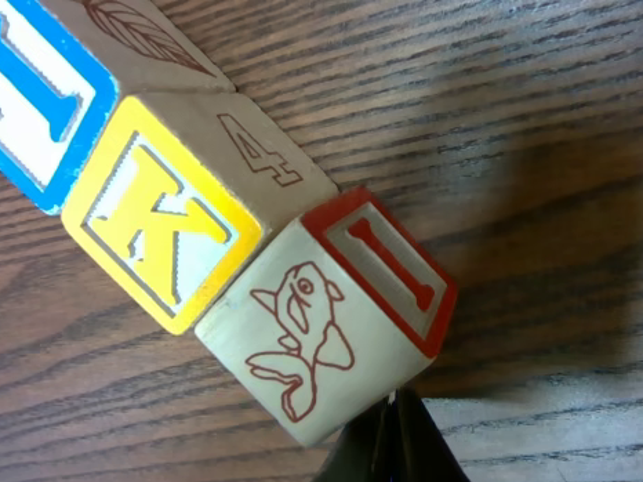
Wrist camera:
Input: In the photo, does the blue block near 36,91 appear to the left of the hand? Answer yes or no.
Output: yes
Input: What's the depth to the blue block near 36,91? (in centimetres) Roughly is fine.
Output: 7 centimeters
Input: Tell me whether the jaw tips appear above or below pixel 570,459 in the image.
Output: above
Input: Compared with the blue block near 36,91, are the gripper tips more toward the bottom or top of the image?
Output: bottom
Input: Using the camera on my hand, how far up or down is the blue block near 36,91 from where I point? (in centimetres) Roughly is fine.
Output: up: 6 centimeters
